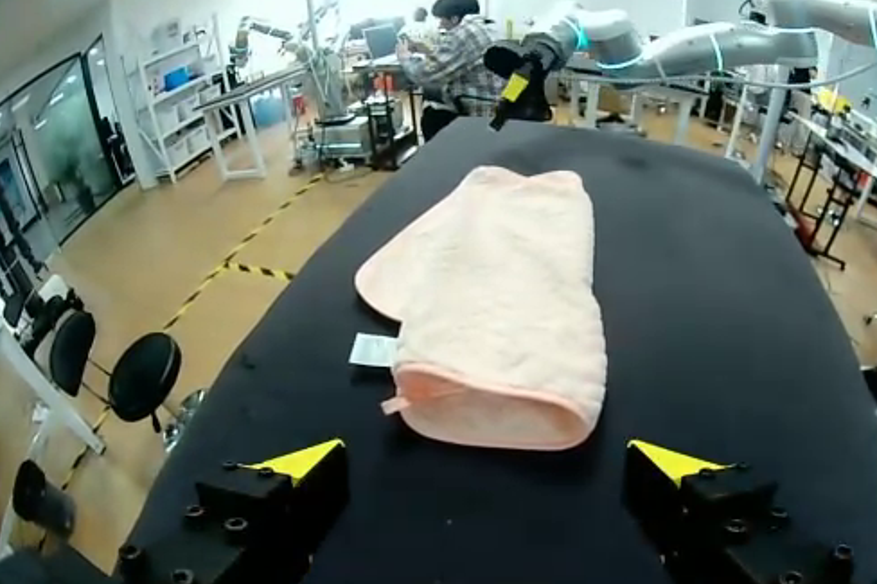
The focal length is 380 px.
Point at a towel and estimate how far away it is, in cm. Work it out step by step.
Pixel: (484, 281)
Edges: (398, 320), (595, 301)
Size in the image = sqrt((595 - 398)^2 + (320 - 301)^2) = 198 px
Actual size ≈ 16.4 cm
Distance = focal length * actual size / size in the image = 380 * 16.4 / 198 = 31.5 cm
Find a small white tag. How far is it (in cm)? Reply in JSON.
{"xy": [376, 351], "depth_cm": 31.1}
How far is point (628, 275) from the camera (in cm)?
39.4
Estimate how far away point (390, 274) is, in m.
0.390
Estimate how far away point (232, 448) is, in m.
0.250
